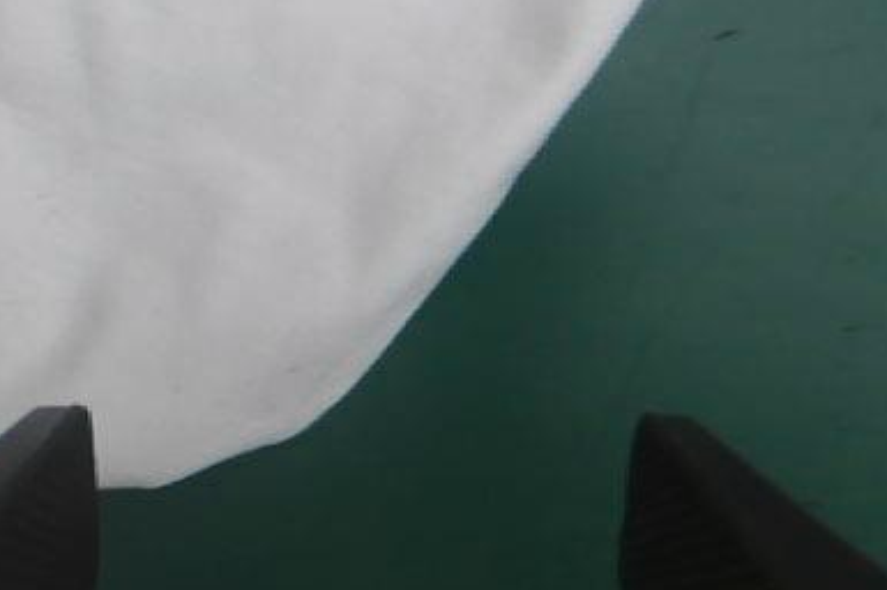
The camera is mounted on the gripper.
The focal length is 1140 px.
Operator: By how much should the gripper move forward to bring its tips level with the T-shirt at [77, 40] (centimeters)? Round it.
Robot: 9 centimeters.
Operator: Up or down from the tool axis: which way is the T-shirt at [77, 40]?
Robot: Up.
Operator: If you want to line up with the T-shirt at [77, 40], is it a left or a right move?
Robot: Left.
